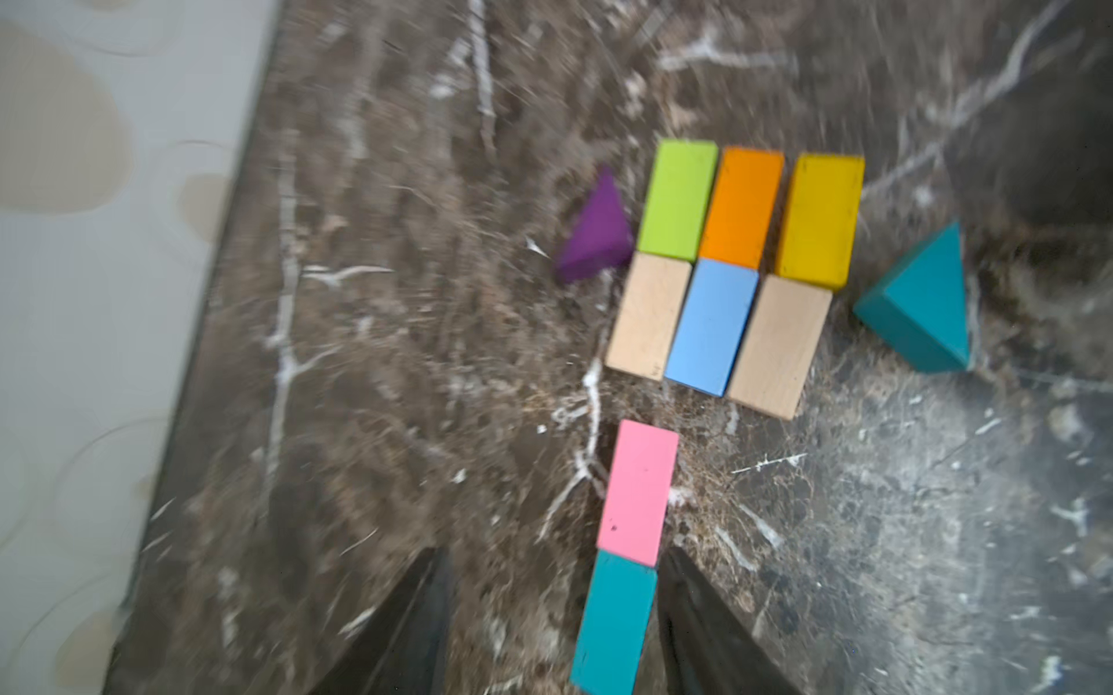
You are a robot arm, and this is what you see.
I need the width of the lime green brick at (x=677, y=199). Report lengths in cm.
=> The lime green brick at (x=677, y=199): about 3.2cm.
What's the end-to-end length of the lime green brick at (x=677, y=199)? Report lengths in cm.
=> 6.2cm, roughly.
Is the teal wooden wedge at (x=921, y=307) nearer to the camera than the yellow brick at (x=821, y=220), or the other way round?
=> The teal wooden wedge sits closer.
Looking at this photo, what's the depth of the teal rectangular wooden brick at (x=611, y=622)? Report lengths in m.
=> Looks like 0.186m.
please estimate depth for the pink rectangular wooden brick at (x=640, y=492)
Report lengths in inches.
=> It's roughly 7.5in from the lens.
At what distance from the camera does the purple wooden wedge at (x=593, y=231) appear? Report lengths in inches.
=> Somewhere near 7.9in.
